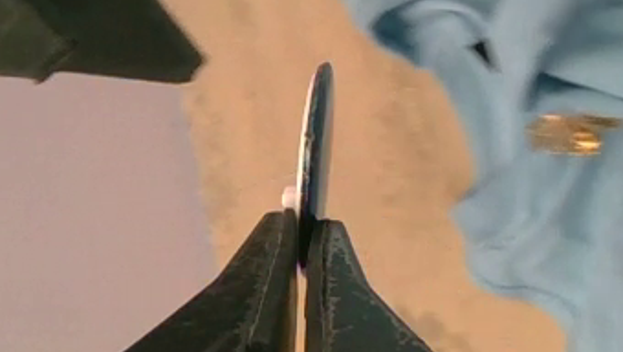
How far back from the lens is the spot at pixel (173, 142)? Reply in plain English.
It's about 734 millimetres away.

what is the distance from camera to the spot at pixel (429, 235) minus the distance to the spot at pixel (473, 66)
Reply in plain English.
That's about 58 millimetres.

From where this photo was taken, how far away is the spot at pixel (158, 351)? Reply in plain English.
Roughly 88 millimetres.

